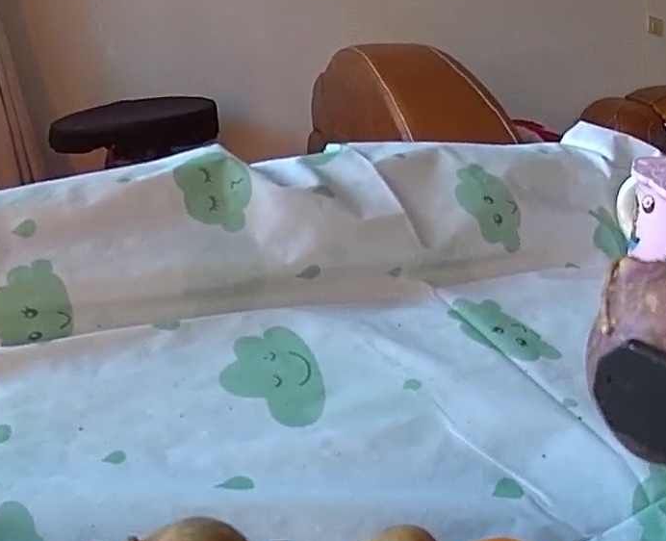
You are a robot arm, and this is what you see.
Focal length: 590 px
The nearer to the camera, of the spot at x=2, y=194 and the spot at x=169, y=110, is the spot at x=2, y=194.
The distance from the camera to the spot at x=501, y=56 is 2.4 metres.
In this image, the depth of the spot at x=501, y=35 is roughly 2.3 metres.
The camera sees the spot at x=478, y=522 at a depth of 0.2 metres.
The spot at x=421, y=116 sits 1.2 metres from the camera.
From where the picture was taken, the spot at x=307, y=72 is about 2.3 metres away.
